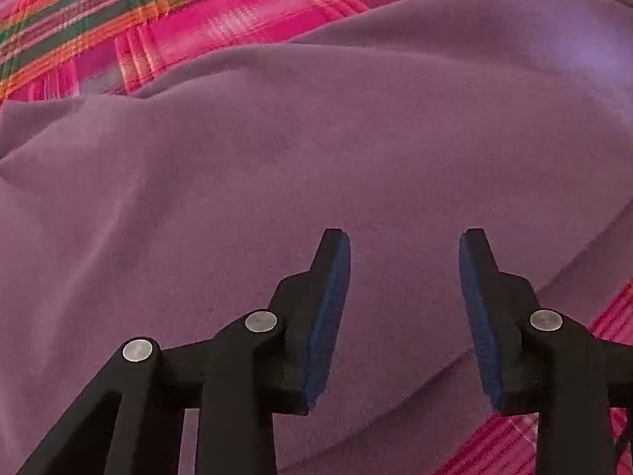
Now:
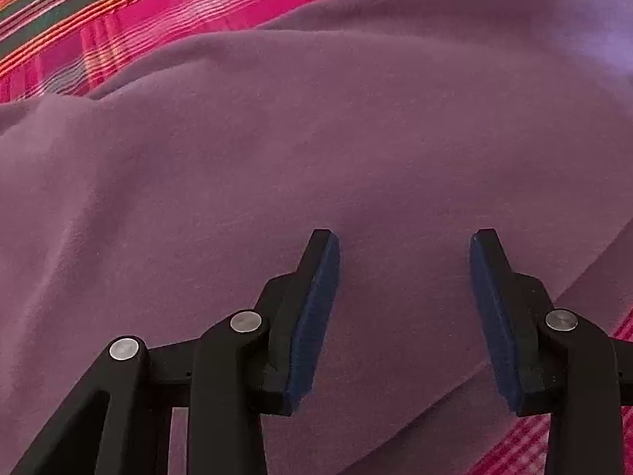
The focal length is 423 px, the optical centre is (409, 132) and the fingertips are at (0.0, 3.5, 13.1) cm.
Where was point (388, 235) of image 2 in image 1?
[394, 232]
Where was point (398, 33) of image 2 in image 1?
[410, 50]
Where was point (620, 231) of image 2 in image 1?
[608, 223]
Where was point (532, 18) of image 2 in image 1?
[530, 37]
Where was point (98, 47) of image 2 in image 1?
[132, 55]
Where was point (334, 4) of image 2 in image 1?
[352, 23]
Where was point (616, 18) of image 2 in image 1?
[606, 38]
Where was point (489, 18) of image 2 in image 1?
[493, 39]
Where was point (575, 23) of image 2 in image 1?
[570, 43]
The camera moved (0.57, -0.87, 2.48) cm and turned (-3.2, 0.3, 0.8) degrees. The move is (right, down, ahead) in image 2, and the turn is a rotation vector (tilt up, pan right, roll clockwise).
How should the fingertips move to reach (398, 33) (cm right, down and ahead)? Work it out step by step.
In image 1: (410, 50)
Lens distortion: small
Corrected for the turn = (410, 50) rotated by (3.2, -0.3, -0.8) degrees = (406, 25)
Disparity in x = 406 - 398 = 8 px, too small to triangulate
Depth by eye ≈ 18.6 cm
Right of the camera = (x - centre x) × depth / focal length = (398 - 409) × 18.6 / 423 = -0.5 cm
Down from the camera = (y - centre y) × depth / focal length = (33 - 132) × 18.6 / 423 = -4.4 cm
Offset = (right, down, depth) - fingertips = (-0.5, -4.4, 18.6) - (0.0, 3.5, 13.1) = (-0.5, -7.9, 5.5) cm
If I closed now, would that point be between the fingertips? no
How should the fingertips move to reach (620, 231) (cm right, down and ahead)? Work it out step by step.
In image 1: (608, 223)
Lens distortion: large, but it has little effect on this depth
Corrected for the turn = (608, 223) rotated by (3.2, -0.3, -0.8) degrees = (604, 196)
Disparity in y = 196 - 231 = -35 px
Pixels from centre = 196 - 132 = 64 px
Depth = (focal length × move down - pixels from centre × move ahead) / disparity = (423 × (-0.87) - 64 × 2.48) / (-35) = (-368.01 - 158.72) / (-35) = -526.73 / (-35) = 15.0 cm
Right of the camera ≈ 8.3 cm
Down from the camera ≈ 4.0 cm
Offset = (right, down, depth) - fingertips = (8.3, 4.0, 15.0) - (0.0, 3.5, 13.1) = (8.3, 0.5, 1.9) cm
If I closed now, would that point be between the fingertips? no
